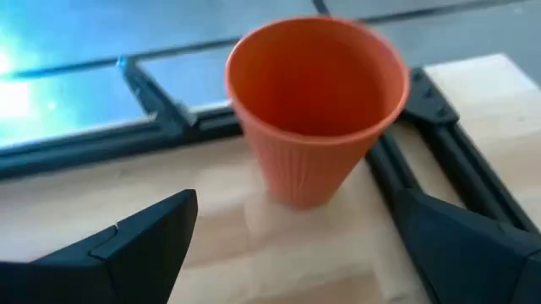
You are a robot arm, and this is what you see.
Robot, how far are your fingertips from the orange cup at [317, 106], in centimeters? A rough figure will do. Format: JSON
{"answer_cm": 9}
